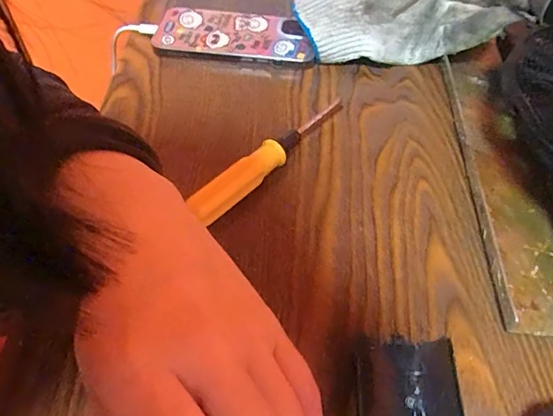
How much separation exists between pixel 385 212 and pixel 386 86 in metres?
0.14

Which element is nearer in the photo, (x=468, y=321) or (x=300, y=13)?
(x=468, y=321)

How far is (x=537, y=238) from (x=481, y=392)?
10.4 centimetres

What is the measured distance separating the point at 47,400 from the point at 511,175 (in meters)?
0.31

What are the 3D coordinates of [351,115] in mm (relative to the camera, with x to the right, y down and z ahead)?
(61, -74, 354)

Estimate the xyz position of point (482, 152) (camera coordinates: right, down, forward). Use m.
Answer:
(0.150, -0.040, 0.317)

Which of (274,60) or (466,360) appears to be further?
(274,60)

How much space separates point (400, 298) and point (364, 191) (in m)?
0.08

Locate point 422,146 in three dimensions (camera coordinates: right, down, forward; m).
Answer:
(0.110, -0.046, 0.327)

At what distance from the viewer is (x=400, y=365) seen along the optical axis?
0.741 ft

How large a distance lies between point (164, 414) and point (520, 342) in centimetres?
19.6

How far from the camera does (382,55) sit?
1.241 ft

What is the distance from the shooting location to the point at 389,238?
0.28 m

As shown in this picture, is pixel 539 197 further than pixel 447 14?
No

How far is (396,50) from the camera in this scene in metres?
0.38

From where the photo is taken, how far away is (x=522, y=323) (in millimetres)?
236

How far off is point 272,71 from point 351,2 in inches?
3.39

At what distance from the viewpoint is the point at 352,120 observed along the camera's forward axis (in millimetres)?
350

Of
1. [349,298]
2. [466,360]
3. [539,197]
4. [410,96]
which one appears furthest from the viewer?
[410,96]

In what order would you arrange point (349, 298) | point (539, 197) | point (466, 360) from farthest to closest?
point (539, 197), point (349, 298), point (466, 360)

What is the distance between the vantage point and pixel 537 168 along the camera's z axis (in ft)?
0.96

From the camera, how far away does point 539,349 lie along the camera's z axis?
0.23m

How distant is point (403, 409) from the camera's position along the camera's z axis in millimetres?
213
